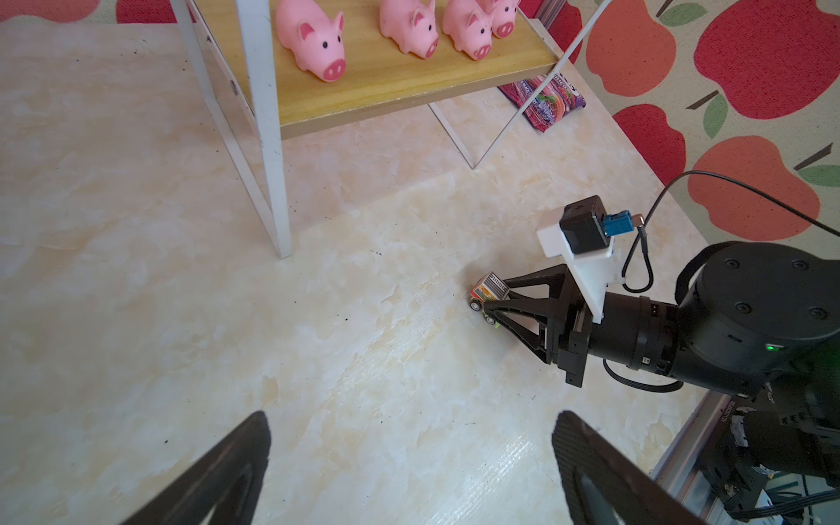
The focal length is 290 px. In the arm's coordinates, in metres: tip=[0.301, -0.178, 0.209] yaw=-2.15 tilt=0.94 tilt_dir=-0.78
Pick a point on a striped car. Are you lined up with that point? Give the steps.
Striped car: pixel (491, 285)
Spot straight below the gripper: (351, 414)
Offset right in the image: about 0.140 m
Offset up in the image: about 0.118 m
Image right, in the arm's axes = (cos(yaw), sin(yaw)) = (cos(-2.15), sin(-2.15)) = (-0.547, -0.837)
Image up, in the arm's axes = (-sin(yaw), cos(yaw)) = (0.837, -0.547)
Move = offset right * image right + offset up * image up = 0.140 * (-0.547, -0.837) + 0.118 * (0.837, -0.547) = (0.022, -0.182) m
Goal = tip + move = (0.301, -0.178) + (0.022, -0.182) = (0.323, -0.360) m
Length of the move = sqrt(0.022^2 + (-0.182)^2) = 0.183 m
Lined up (within 0.02 m)? 0.183 >= 0.02, so no
